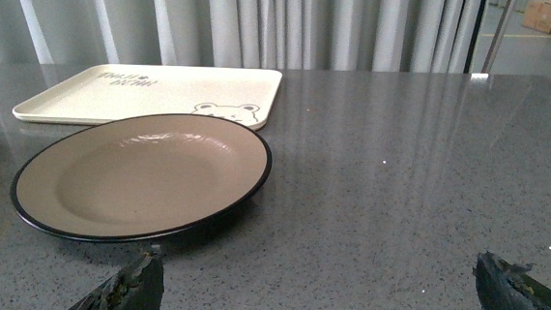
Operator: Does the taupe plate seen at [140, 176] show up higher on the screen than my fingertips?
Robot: yes
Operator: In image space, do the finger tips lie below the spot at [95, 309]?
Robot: no
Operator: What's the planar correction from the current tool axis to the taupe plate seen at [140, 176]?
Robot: 149 mm left / 125 mm down
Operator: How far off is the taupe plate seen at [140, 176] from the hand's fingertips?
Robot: around 324 mm
